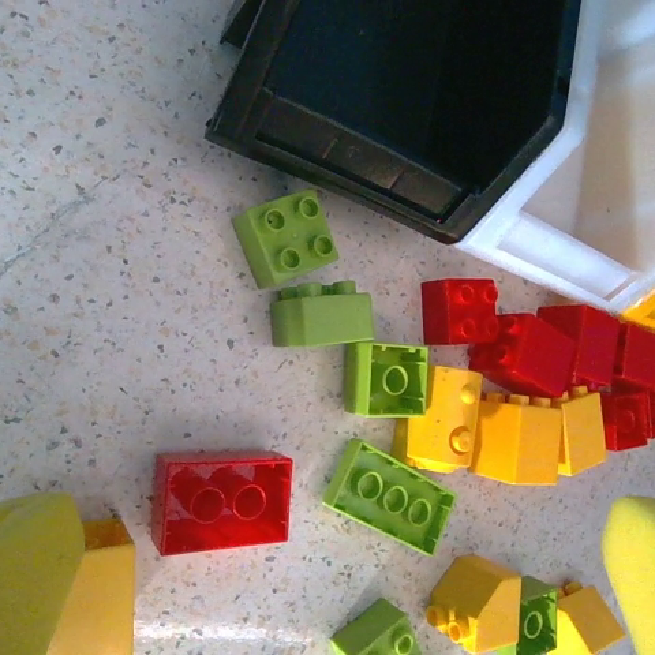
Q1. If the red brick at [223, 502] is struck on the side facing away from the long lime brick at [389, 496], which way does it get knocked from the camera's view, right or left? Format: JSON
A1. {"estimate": "right"}

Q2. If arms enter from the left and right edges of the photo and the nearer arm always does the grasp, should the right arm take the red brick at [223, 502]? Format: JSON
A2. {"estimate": "no"}

